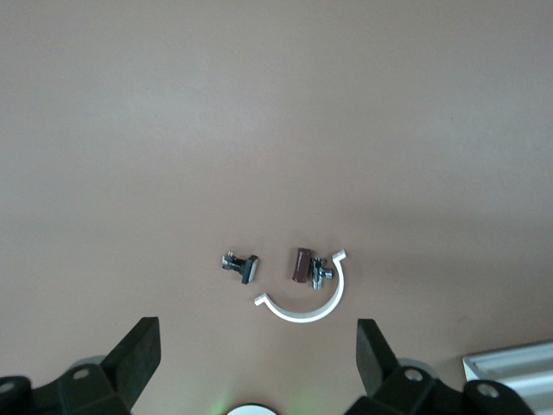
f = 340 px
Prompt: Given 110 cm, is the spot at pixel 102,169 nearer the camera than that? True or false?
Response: true

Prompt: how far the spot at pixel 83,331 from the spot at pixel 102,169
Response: roughly 0.347 m

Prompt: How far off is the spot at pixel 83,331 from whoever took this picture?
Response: About 0.701 m from the camera.

